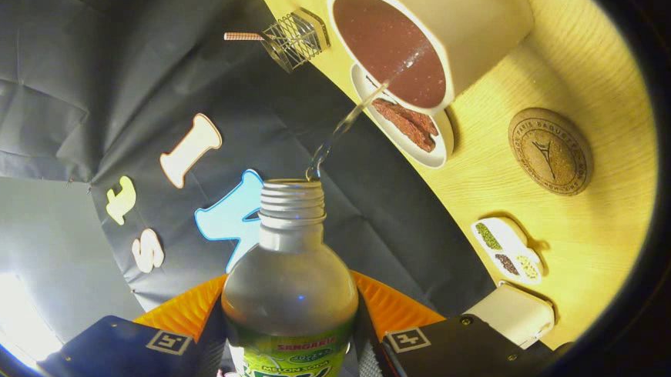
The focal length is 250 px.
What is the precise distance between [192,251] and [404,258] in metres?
0.650

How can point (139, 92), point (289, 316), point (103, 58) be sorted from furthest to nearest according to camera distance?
point (139, 92), point (103, 58), point (289, 316)

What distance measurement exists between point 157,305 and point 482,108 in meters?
1.218

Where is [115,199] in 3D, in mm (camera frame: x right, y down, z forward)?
(-1005, 81, 842)

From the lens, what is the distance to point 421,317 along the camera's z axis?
0.304 ft

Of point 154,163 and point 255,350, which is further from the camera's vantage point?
point 154,163

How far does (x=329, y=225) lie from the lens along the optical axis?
629 mm

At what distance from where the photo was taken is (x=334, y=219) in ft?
2.062

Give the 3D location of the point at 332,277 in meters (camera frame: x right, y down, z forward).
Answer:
(0.000, 0.044, 0.104)

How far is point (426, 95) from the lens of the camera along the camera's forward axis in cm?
10.3

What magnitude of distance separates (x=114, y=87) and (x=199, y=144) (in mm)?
457

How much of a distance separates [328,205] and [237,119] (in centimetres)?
41.3

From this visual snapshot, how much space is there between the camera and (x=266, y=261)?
10.0cm

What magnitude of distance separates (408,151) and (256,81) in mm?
572

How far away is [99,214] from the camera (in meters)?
0.872

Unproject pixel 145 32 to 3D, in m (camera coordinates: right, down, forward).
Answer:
(-0.592, -0.587, 0.486)

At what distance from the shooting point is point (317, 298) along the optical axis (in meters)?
0.094

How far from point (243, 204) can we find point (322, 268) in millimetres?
628

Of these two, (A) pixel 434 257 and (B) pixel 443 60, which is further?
(A) pixel 434 257

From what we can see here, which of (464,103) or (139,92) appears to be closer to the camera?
(464,103)

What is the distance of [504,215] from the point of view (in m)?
0.276

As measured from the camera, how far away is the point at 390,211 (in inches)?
23.82

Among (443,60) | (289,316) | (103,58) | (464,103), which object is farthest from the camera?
(103,58)
